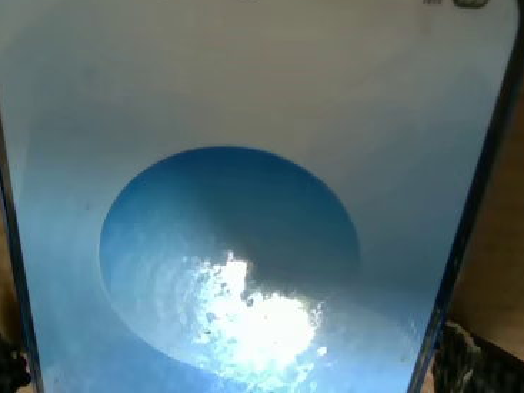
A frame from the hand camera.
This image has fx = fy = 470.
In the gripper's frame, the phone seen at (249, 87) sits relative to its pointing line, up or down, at 5.6 cm up.
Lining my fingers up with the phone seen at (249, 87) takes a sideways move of 0.4 cm to the right.
